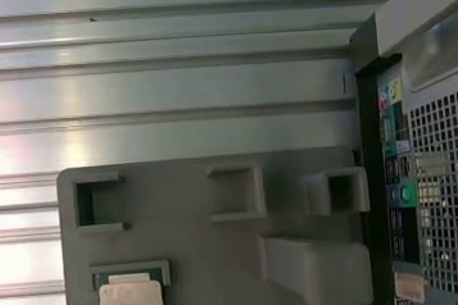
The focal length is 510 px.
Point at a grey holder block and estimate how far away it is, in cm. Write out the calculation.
Location: (332, 192)
Edge pixels: (304, 195), (367, 188)
Apparent span = √((367 - 304)² + (195 - 188)²) = 63 px
Physical span ≈ 4.3 cm
Distance = focal length × physical span / apparent span = 510 × 4.3 / 63 = 34.8 cm
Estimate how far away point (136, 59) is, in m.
0.374
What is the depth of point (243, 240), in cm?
36.5
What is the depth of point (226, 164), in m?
0.329
